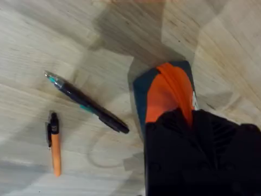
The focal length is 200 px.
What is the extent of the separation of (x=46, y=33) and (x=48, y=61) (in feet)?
0.100

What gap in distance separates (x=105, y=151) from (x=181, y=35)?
0.222m

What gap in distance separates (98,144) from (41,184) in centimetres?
13.6

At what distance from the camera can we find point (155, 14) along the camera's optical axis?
7.88 inches

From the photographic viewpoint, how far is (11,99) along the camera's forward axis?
8.90 inches

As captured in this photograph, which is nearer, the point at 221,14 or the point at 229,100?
the point at 221,14

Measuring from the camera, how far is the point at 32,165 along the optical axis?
31.2 centimetres

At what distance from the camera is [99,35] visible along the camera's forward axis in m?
0.202

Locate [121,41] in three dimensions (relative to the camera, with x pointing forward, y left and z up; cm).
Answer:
(21.1, 0.9, 6.0)

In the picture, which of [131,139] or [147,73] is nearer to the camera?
[147,73]

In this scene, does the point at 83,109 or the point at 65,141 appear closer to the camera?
the point at 83,109

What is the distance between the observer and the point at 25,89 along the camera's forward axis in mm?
223

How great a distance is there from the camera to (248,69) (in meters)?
0.288

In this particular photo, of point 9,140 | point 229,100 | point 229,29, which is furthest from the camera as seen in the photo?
point 229,100

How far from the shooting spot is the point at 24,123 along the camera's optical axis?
0.832 ft

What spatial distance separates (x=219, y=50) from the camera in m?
0.251

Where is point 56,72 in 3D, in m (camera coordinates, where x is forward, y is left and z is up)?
(0.218, 0.079, 0.027)

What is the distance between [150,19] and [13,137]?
0.225 metres

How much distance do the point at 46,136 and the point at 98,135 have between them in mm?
70

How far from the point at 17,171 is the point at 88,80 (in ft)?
0.656

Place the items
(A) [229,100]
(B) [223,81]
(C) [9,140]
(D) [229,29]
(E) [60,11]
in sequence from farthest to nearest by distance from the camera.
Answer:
(A) [229,100]
(B) [223,81]
(C) [9,140]
(D) [229,29]
(E) [60,11]

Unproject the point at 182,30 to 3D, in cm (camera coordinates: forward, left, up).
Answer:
(21.9, -5.9, 7.6)

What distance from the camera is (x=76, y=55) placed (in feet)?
0.690
